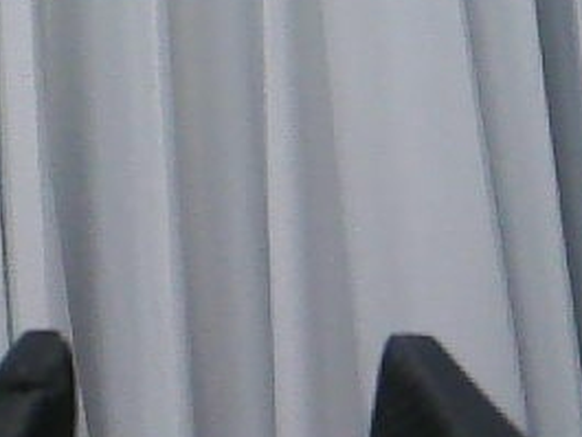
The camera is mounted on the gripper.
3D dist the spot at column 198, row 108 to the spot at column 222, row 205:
7.6 cm.
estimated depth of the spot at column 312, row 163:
85.8 cm.
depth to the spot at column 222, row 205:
82.7 cm.
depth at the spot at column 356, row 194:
89.3 cm.
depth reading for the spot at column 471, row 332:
89.5 cm.
